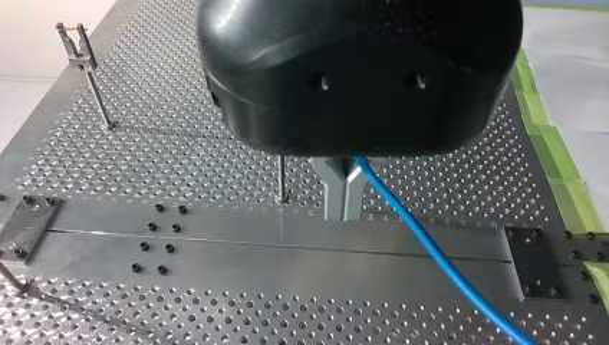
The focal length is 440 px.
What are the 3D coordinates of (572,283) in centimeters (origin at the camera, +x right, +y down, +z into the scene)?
(31.1, 12.0, 51.5)

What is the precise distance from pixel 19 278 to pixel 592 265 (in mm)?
677

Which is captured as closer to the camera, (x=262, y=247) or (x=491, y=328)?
(x=491, y=328)

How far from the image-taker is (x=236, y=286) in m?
0.501

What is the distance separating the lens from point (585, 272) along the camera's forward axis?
0.526 metres

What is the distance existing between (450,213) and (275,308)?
266 millimetres

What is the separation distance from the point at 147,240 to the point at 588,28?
0.986m

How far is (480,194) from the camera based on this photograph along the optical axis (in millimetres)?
608

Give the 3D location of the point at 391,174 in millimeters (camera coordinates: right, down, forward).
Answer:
(120, -11, 628)

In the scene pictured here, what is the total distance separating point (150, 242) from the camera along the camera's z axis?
539 mm

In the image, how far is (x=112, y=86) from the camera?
0.748 m

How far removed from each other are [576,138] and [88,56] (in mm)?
732

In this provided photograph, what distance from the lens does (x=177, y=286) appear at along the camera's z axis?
499mm

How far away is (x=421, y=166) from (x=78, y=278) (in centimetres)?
47.1

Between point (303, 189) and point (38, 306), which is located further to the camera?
point (303, 189)

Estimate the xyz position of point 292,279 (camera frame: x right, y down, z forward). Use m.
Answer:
(-0.019, 0.114, 0.510)

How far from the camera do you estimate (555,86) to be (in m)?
0.789

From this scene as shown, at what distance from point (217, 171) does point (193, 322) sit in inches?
8.85

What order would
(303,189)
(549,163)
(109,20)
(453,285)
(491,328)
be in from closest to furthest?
(491,328)
(453,285)
(303,189)
(549,163)
(109,20)

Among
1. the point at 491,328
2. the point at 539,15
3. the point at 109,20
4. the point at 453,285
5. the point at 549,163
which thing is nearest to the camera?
the point at 491,328

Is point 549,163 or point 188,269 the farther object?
point 549,163

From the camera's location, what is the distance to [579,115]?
73.5cm

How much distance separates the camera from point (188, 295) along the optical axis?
0.492 m
